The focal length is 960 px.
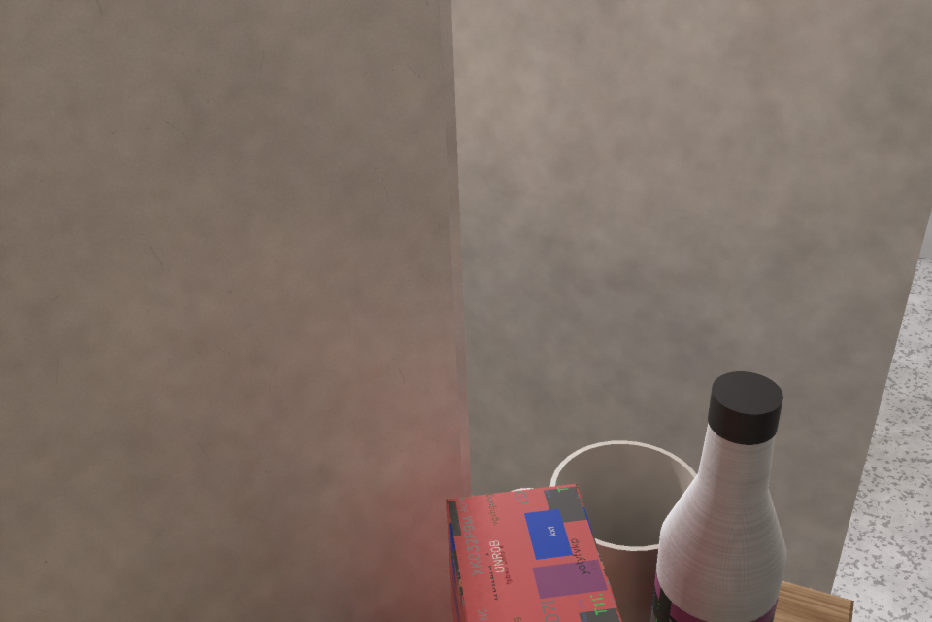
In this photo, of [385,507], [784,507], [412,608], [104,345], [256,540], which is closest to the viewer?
[104,345]

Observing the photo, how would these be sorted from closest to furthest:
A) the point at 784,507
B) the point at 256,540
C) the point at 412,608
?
the point at 256,540 < the point at 412,608 < the point at 784,507

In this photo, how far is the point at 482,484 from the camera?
112.3cm

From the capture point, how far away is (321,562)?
0.46 metres

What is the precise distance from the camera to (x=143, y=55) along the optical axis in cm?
30.6

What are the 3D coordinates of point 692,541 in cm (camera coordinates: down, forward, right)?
(10.7, 44.8, 10.5)

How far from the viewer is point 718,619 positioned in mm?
456

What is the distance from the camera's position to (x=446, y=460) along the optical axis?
471 millimetres

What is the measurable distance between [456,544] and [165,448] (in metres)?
0.12

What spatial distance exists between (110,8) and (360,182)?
111 millimetres

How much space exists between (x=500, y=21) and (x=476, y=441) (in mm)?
479

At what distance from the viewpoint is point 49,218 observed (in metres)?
0.31

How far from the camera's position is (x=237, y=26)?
12.52 inches

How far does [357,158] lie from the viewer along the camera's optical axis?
1.200 ft

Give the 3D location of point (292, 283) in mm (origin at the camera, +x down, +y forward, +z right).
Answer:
(-11, 376, -68)

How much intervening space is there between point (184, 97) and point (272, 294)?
0.282ft

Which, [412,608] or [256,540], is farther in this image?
[412,608]

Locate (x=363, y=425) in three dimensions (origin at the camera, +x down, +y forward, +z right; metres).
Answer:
(0.051, 0.431, -0.046)

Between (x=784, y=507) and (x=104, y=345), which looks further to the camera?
(x=784, y=507)

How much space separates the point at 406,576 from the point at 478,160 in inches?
19.13

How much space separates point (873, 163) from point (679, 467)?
0.33m

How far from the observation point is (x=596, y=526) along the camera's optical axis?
630 mm
